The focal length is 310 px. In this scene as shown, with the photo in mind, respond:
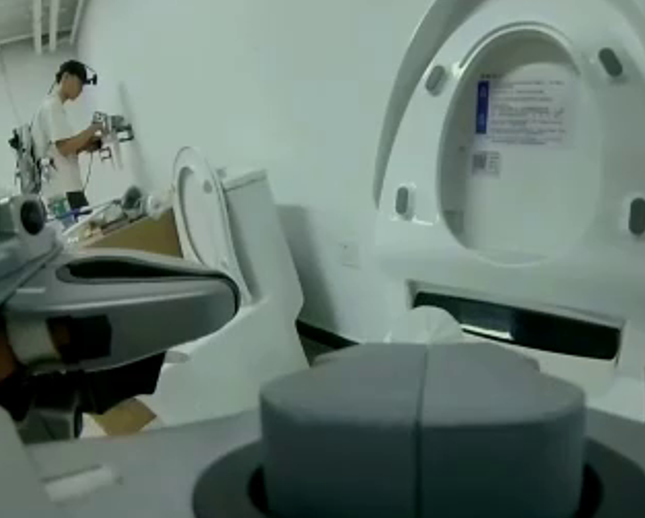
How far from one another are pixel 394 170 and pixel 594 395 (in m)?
0.405

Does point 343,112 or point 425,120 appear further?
point 343,112

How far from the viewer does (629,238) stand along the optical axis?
0.671 feet

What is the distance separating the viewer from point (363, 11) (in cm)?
51.2

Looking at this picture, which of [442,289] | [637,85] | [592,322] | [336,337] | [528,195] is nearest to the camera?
[637,85]

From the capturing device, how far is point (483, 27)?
30.2 cm

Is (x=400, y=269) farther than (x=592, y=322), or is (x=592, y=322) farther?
(x=400, y=269)

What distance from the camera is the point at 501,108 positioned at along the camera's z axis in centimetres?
34.5

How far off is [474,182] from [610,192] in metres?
0.202

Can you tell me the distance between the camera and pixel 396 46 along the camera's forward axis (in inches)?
19.47

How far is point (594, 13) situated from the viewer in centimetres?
20.3

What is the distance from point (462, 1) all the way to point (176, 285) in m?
0.482

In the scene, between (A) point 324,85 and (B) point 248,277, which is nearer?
(A) point 324,85

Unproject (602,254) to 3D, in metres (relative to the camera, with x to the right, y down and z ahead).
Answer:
(0.277, 0.000, 0.228)

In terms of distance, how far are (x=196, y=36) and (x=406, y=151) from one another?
1.038 metres

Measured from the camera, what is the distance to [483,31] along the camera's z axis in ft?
0.989

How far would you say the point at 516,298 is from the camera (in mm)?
322

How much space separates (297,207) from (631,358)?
0.861 m

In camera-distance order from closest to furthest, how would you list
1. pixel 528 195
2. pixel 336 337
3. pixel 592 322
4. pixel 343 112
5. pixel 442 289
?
pixel 592 322 → pixel 528 195 → pixel 442 289 → pixel 343 112 → pixel 336 337

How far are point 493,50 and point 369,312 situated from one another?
744 millimetres

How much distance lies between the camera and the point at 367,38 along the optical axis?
0.533 metres

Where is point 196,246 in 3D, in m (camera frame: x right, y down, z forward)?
(-0.393, -0.035, 1.005)

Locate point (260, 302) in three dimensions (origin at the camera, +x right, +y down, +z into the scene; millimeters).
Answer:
(-167, 115, 871)
